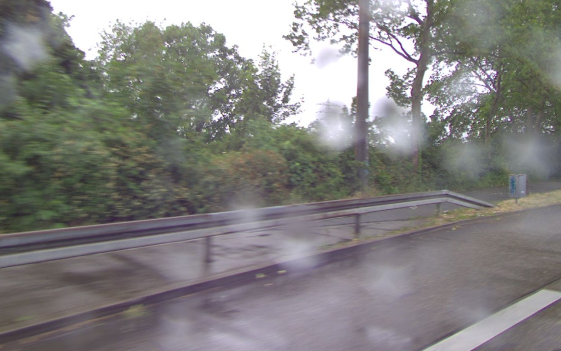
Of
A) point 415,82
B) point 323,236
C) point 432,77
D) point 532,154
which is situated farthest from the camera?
point 432,77

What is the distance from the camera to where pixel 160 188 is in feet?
32.6

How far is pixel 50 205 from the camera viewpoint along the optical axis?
25.6 ft

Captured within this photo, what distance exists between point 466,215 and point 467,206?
2929 mm

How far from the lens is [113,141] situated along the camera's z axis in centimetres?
931

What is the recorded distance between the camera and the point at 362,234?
9286 millimetres

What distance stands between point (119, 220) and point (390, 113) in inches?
563

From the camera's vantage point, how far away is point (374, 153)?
59.0 ft

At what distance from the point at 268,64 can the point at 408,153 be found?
8.84 metres

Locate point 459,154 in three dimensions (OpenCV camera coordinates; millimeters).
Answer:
(8969, -1014, 24731)

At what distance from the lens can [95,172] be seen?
8452mm

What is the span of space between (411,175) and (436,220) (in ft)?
28.8

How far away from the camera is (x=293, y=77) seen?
2459 centimetres

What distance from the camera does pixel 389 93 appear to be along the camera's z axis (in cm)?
2124

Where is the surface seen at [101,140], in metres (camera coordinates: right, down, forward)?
(-3.59, -0.68, 9.23)

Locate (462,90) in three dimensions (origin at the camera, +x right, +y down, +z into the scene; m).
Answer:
(15.12, -6.86, 40.73)

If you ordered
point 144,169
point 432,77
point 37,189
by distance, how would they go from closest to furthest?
1. point 37,189
2. point 144,169
3. point 432,77

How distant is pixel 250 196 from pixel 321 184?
10.8 feet

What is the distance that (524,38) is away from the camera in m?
18.4

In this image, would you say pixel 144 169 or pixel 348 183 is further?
pixel 348 183

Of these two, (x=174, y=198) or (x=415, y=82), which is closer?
(x=174, y=198)

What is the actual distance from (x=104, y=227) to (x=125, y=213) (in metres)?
0.60

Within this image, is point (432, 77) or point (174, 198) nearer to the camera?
point (174, 198)
